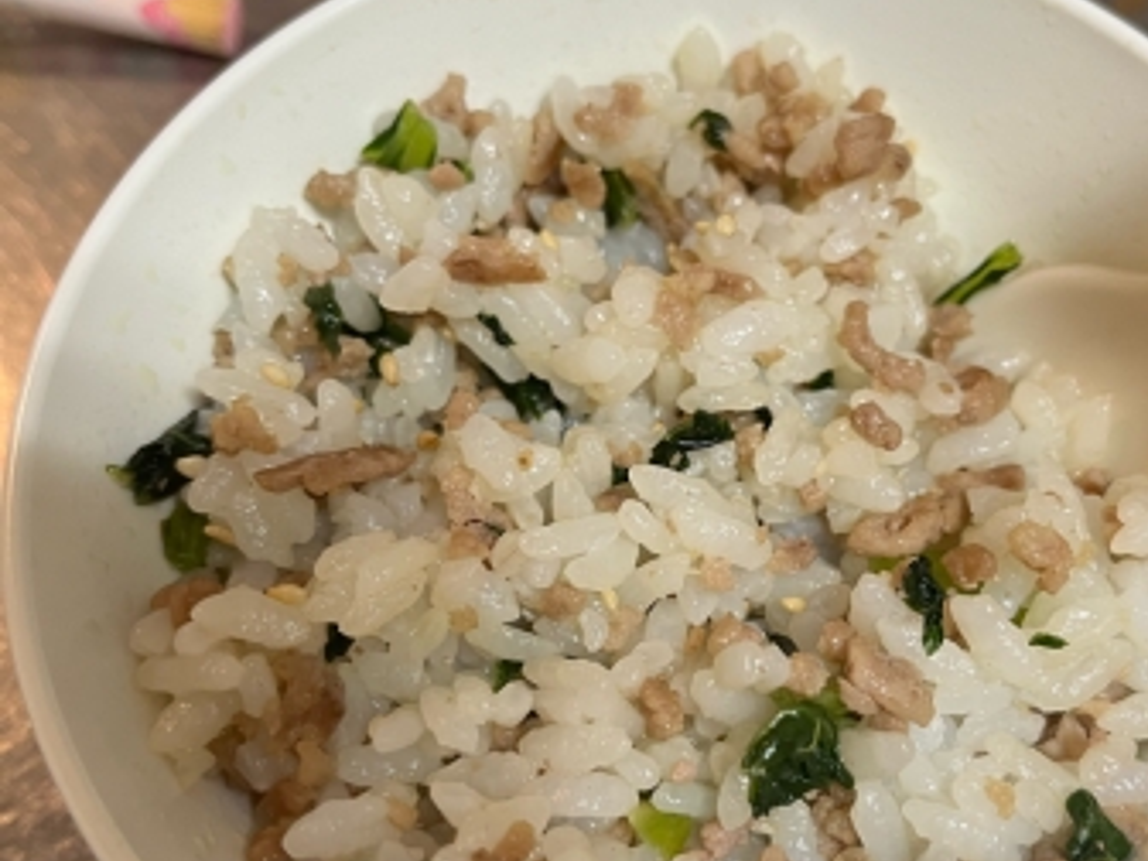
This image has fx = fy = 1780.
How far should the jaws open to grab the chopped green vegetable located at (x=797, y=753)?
around 0.3 inches

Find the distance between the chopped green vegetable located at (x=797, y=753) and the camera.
around 5.5 inches

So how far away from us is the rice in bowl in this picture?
around 5.7 inches

